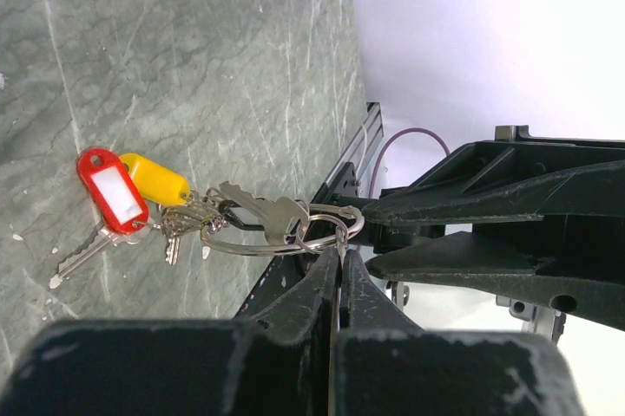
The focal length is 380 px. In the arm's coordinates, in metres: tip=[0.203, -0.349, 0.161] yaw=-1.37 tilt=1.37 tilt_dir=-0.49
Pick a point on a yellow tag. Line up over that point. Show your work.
Yellow tag: at (157, 179)
Spot straight below the gripper: (79, 237)
Error right in the picture ≈ 0.033 m
Error up in the picture ≈ 0.032 m
Picture right, in the arm's axes = (cos(yaw), sin(yaw)) = (cos(-1.37), sin(-1.37)) = (0.199, -0.980)
Picture up, in the arm's axes = (-sin(yaw), cos(yaw)) = (0.980, 0.199)
Move = error right × picture right + error up × picture up = 0.033 × (0.199, -0.980) + 0.032 × (0.980, 0.199) = (0.038, -0.026) m
New position = tip + move = (0.203, -0.349) + (0.038, -0.026) = (0.241, -0.375) m
Length of the move = √(0.038² + (-0.026)²) = 0.046 m
Lined up before the move (within 0.02 m)? 0.046 ≥ 0.02, so no
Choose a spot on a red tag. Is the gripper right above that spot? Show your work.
Red tag: at (114, 191)
Spot straight below the gripper: (79, 237)
Error right in the picture ≈ 0.009 m
Error up in the picture ≈ 0.025 m
Picture right, in the arm's axes = (cos(yaw), sin(yaw)) = (cos(-1.37), sin(-1.37)) = (0.199, -0.980)
Picture up, in the arm's axes = (-sin(yaw), cos(yaw)) = (0.980, 0.199)
Move = error right × picture right + error up × picture up = 0.009 × (0.199, -0.980) + 0.025 × (0.980, 0.199) = (0.026, -0.004) m
New position = tip + move = (0.203, -0.349) + (0.026, -0.004) = (0.229, -0.353) m
Length of the move = √(0.026² + (-0.004)²) = 0.026 m
Lined up (within 0.02 m)? 0.026 ≥ 0.02, so no
